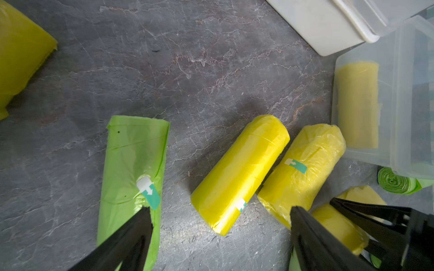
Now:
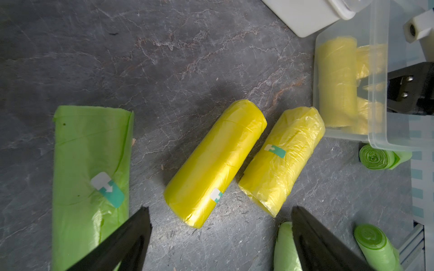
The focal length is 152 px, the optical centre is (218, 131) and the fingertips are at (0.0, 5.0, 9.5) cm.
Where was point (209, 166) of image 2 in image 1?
[235, 176]
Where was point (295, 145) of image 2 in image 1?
[316, 162]
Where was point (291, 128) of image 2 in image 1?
[312, 145]
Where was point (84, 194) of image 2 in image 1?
[130, 195]
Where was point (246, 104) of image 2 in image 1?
[271, 119]
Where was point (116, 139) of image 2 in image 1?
[158, 147]
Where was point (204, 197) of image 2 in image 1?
[230, 206]
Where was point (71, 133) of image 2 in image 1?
[124, 140]
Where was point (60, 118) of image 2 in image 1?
[115, 126]
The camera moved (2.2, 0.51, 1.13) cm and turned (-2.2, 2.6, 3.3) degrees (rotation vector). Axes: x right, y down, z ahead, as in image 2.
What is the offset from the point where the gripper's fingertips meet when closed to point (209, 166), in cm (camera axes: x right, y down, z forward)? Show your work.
Match in image 1: (235, 176)
Lens distortion: small
Corrected for the turn = (235, 176) rotated by (2.2, -2.6, -3.3) degrees = (230, 169)
Parallax in x = 230 - 209 = 21 px
Pixels from centre = 230 - 218 = 12 px
Depth = (focal length * move right - pixels from centre * move ahead) / parallax = (152 * 2.2 - 12 * 1.13) / 21 = (334.4 - 13.56) / 21 = 320.84 / 21 = 15.3 cm
Right of the camera ≈ -1.0 cm
Down from the camera ≈ 3.2 cm
Offset = (right, down, depth) - fingertips = (-1.0, 3.2, 15.3) - (0.0, 5.0, 9.5) = (-1.0, -1.8, 5.8) cm
Would the fingertips close on that exact spot? no
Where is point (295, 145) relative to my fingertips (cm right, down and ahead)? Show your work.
Match in image 1: (316, 162)
Lens distortion: small
Corrected for the turn = (316, 162) rotated by (2.2, -2.6, -3.3) degrees = (307, 150)
Parallax in x = 307 - 295 = 12 px
Pixels from centre = 307 - 218 = 89 px
Depth = (focal length * move right - pixels from centre * move ahead) / parallax = (152 * 2.2 - 89 * 1.13) / 12 = (334.4 - 100.57) / 12 = 233.83 / 12 = 19.5 cm
Right of the camera ≈ 9.8 cm
Down from the camera ≈ 1.7 cm
Offset = (right, down, depth) - fingertips = (9.8, 1.7, 19.5) - (0.0, 5.0, 9.5) = (9.8, -3.3, 10.0) cm
Would the fingertips close on that exact spot? no
